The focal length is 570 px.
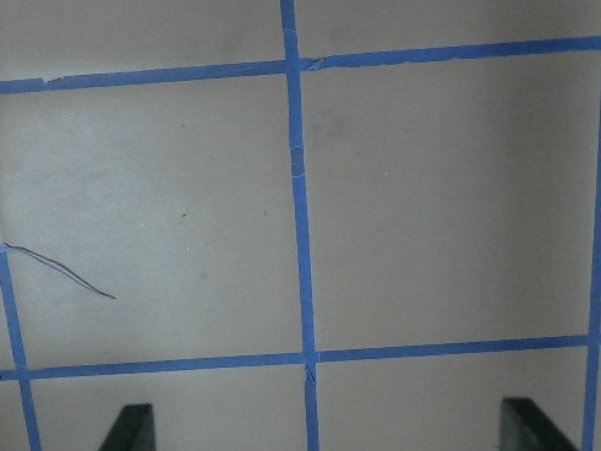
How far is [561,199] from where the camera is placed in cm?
46.0

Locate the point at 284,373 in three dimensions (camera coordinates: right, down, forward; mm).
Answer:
(-14, 126, 492)

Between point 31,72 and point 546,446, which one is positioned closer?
point 546,446

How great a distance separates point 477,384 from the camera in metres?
0.498

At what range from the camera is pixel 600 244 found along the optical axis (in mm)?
470

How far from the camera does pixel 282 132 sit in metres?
0.441

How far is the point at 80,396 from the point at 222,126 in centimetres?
26.6

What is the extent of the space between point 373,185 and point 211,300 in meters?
0.164

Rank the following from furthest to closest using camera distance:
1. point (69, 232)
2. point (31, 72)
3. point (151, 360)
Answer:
point (151, 360), point (69, 232), point (31, 72)

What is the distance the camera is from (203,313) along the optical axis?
0.477 metres

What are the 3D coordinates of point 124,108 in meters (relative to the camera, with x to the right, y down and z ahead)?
(-0.136, -0.090, 0.434)

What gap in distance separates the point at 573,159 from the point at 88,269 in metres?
0.398

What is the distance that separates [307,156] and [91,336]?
0.780 feet

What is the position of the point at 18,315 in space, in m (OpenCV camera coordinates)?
(-0.237, 0.076, 0.473)

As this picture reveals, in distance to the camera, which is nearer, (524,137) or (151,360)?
(524,137)

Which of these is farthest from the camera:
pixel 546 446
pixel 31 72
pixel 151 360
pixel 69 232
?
pixel 151 360

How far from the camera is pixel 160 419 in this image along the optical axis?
50.0 centimetres

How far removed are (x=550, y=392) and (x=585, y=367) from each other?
0.121ft

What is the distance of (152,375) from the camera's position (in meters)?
0.490

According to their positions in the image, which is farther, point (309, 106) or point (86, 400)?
point (86, 400)

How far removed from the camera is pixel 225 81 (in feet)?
1.413

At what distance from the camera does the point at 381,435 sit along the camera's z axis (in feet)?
1.668

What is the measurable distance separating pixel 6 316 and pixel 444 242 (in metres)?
0.369
